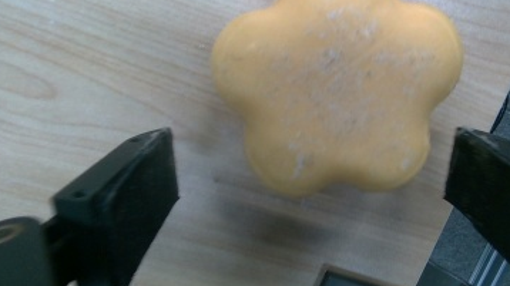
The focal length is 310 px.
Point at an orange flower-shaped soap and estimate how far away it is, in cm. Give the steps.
Pixel: (338, 80)
Opposite edges: (250, 162), (429, 6)
Span in the image = sqrt((429 - 250)^2 + (162 - 6)^2) = 237 px
Real span ≈ 5.3 cm
Distance = focal length * real span / span in the image = 310 * 5.3 / 237 = 6.9 cm
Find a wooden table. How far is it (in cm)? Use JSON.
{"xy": [79, 53], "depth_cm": 10.2}
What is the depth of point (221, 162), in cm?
11.2
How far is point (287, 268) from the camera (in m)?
0.124
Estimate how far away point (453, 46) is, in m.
0.072
